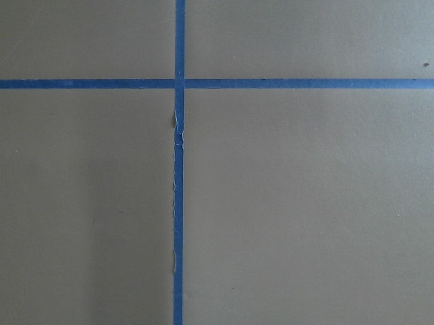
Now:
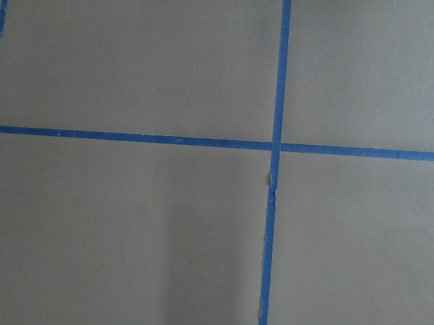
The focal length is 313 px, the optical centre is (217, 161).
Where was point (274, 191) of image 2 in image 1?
[181, 133]
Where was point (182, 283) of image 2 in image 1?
[87, 244]
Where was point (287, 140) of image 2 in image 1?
[192, 75]
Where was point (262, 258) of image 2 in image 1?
[173, 208]
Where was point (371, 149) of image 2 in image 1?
[282, 79]
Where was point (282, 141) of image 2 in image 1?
[186, 77]
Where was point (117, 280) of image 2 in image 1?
[12, 250]
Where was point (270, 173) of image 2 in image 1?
[175, 114]
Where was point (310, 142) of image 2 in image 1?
[217, 76]
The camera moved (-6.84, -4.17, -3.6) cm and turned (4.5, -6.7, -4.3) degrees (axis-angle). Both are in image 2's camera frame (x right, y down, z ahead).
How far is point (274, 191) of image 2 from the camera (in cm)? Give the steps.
Match in image 1: (181, 133)
Lens distortion: small
Without the rotation = (181, 133) rotated by (-4.5, 6.7, 4.3) degrees = (219, 157)
Shift in x = 219 - 274 = -55 px
Pixels from centre = 219 - 217 = 2 px
Depth = (focal length * move right - pixels from centre * move ahead) / shift = (313 * (-6.84) - 2 * (-3.6)) / (-55) = (-2140.92 - (-7.2)) / (-55) = -2133.72 / (-55) = 38.8 cm
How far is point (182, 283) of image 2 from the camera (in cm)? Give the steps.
Match in image 1: (87, 244)
Lens distortion: small
Without the rotation = (87, 244) rotated by (-4.5, 6.7, 4.3) degrees = (119, 258)
Shift in x = 119 - 182 = -63 px
Pixels from centre = 119 - 217 = -98 px
Depth = (focal length * move right - pixels from centre * move ahead) / shift = (313 * (-6.84) - (-98) * (-3.6)) / (-63) = (-2140.92 - 352.8) / (-63) = -2493.72 / (-63) = 39.6 cm
